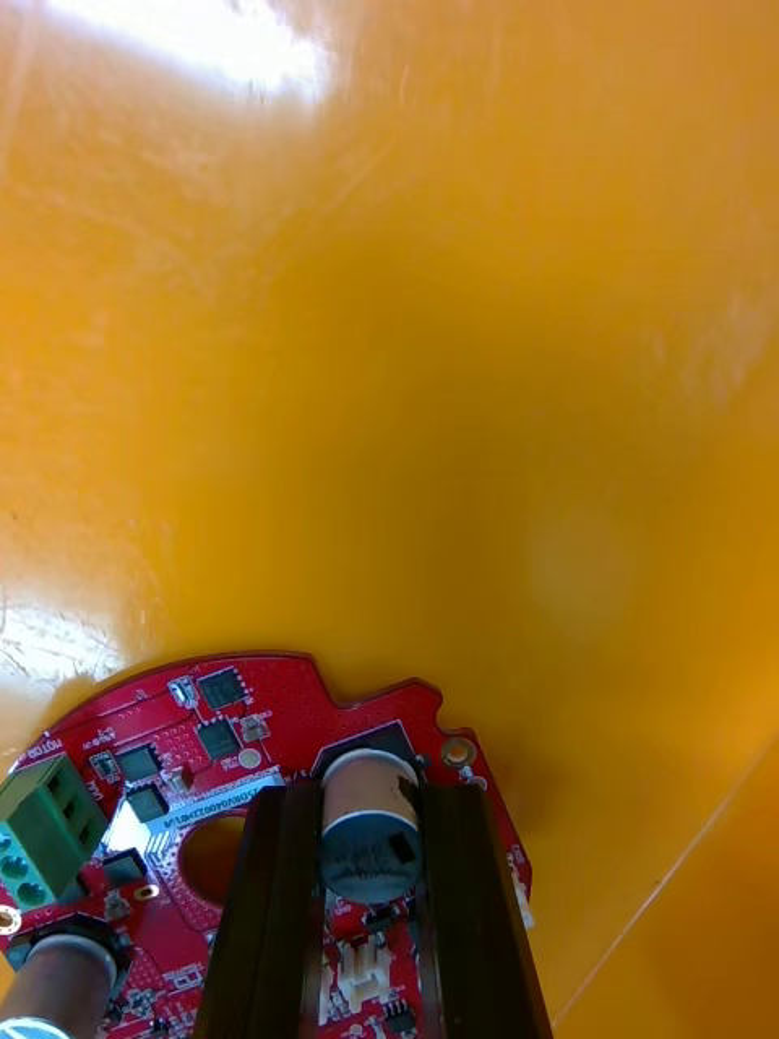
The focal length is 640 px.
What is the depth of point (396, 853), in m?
0.091
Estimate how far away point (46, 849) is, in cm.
9.3
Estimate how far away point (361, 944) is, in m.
0.112
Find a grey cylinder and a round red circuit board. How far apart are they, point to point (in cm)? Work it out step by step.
Grey cylinder: pixel (365, 812), depth ≈ 9.0 cm
Round red circuit board: pixel (244, 729), depth ≈ 10.2 cm
Difference in the image plane ≈ 2.1 cm
Depth difference = 10.2 - 9.0 = 1.2 cm
Distance = √(difference in the image plane² + depth difference²) = √(2.1² + 1.2²) = 2.4 cm
